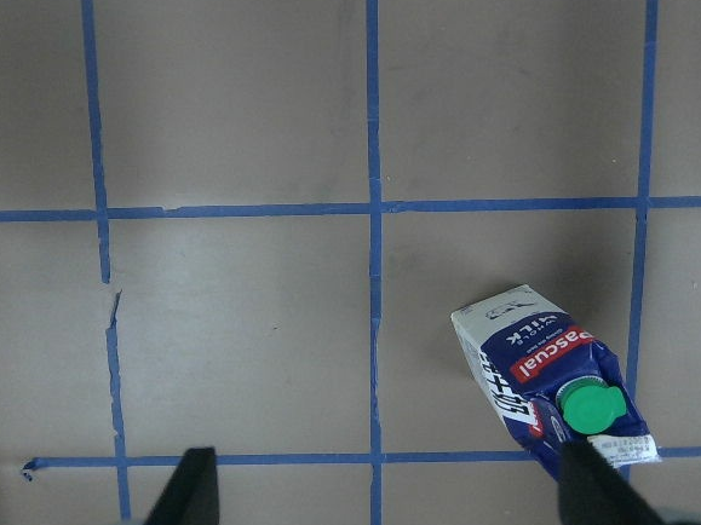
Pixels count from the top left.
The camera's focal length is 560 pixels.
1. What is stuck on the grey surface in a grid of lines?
Blue tape is stuck on the grey surface.
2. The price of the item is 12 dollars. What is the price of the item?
The price of the item is 12 dollars.
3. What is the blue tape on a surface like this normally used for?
It is normally used for marking out lines or areas on a surface.
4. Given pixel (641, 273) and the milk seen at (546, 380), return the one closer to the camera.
The milk seen at (546, 380)
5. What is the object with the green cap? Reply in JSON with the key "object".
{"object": "milk carton"}
